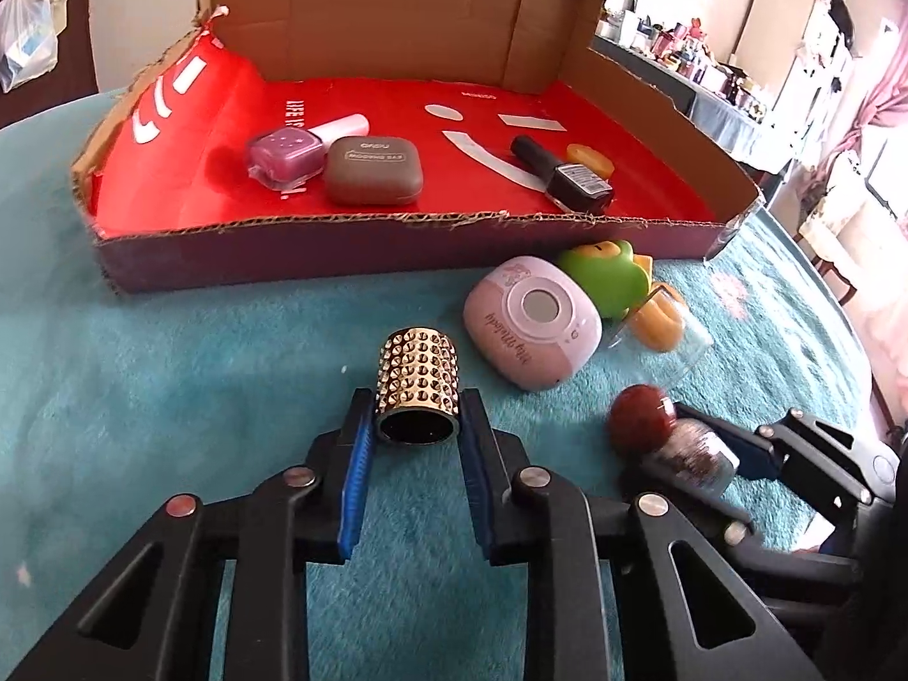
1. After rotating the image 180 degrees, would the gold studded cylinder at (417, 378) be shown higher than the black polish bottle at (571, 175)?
Yes
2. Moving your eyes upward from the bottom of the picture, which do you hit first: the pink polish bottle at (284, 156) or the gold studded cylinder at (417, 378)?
The gold studded cylinder
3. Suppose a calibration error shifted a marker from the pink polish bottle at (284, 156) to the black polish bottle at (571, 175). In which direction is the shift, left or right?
Right
